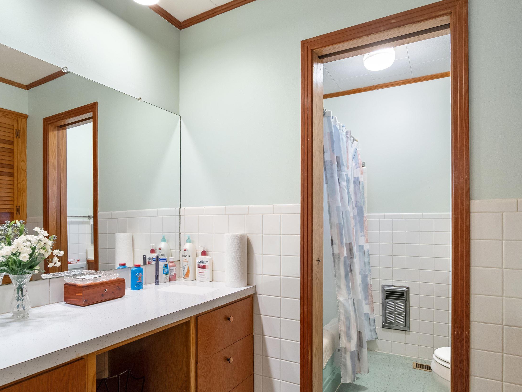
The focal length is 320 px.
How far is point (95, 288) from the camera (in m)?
1.443
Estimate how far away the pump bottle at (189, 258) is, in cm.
200.7
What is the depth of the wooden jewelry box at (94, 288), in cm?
148.8
